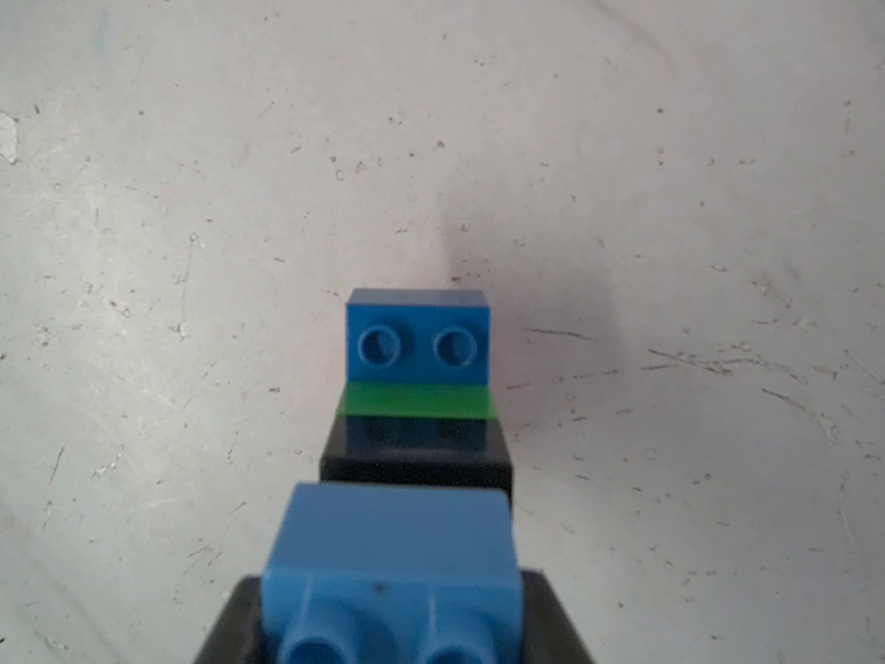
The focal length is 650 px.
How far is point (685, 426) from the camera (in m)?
0.20
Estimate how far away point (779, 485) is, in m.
0.20
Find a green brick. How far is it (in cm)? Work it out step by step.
Position in the image: (449, 402)
Opposite edges: (342, 398), (493, 402)
Size in the image = sqrt((493 - 342)^2 + (402 - 398)^2) = 151 px
Actual size: about 3.1 cm
Depth = focal length * actual size / size in the image = 650 * 3.1 / 151 = 13.3 cm
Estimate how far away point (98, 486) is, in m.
0.21
